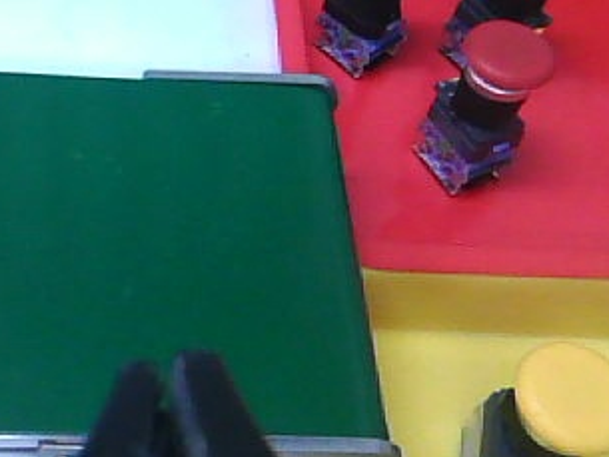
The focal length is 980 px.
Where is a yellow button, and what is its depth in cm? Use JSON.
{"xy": [576, 404], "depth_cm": 31.0}
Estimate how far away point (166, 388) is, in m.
0.104
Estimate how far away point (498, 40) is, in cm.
40.8
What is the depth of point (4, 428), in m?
0.300
